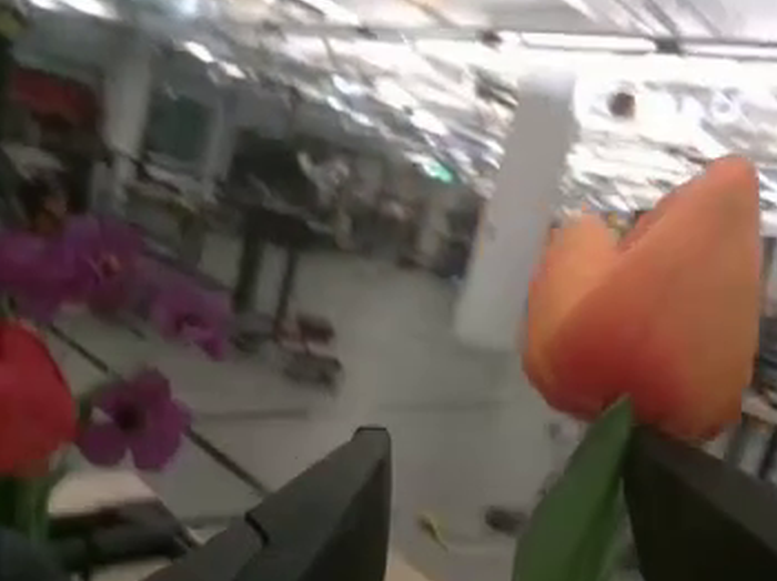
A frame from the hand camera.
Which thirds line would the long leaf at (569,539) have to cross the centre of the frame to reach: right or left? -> left
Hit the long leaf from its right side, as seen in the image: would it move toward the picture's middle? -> yes
